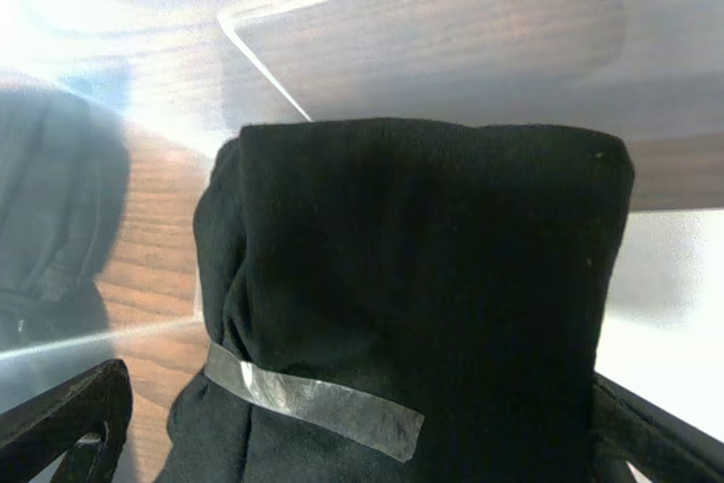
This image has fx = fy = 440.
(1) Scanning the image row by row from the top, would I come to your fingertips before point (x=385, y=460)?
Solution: yes
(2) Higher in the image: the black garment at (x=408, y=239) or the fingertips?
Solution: the black garment at (x=408, y=239)
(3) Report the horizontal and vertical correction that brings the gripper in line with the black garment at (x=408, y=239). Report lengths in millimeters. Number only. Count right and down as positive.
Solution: [15, -28]
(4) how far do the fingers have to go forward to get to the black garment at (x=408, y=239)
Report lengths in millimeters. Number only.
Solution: 23
